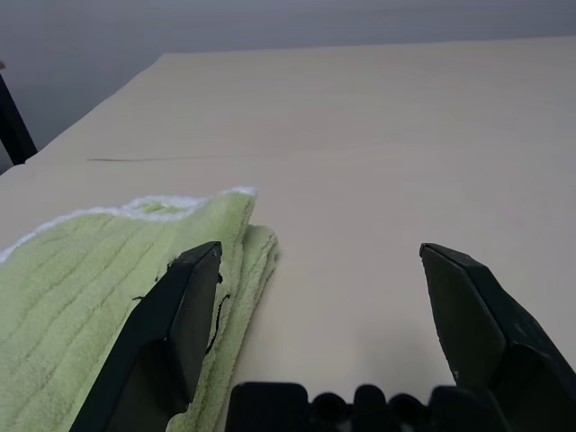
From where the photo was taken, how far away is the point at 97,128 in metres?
0.466

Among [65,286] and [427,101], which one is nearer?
[65,286]

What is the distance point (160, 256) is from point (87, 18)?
985 millimetres

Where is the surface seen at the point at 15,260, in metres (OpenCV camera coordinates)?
(-0.130, 0.019, 0.170)

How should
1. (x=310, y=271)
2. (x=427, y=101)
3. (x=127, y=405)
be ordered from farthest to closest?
1. (x=427, y=101)
2. (x=310, y=271)
3. (x=127, y=405)

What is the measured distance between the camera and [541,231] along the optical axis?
0.252 m

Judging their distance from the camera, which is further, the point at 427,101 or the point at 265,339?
the point at 427,101

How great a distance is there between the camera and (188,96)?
1.840 feet

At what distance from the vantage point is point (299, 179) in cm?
32.9

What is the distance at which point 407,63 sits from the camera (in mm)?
649

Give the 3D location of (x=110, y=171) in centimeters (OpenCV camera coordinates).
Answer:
(-17.8, -4.9, 35.6)

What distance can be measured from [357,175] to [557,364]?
0.905 ft

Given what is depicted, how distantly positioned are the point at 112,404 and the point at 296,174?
0.289 meters

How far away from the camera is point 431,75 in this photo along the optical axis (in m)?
0.586

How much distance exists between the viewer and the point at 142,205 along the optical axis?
0.684 ft

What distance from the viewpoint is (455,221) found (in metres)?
0.267

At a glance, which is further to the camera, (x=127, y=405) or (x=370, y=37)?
(x=370, y=37)

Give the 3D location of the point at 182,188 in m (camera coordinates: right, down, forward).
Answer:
(-0.096, -0.028, 0.322)

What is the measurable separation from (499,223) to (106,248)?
0.261 meters

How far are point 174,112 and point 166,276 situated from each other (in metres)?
0.461

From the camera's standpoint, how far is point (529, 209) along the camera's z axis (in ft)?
0.906

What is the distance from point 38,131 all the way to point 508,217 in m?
1.294

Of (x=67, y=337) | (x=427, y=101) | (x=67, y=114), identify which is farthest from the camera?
(x=67, y=114)
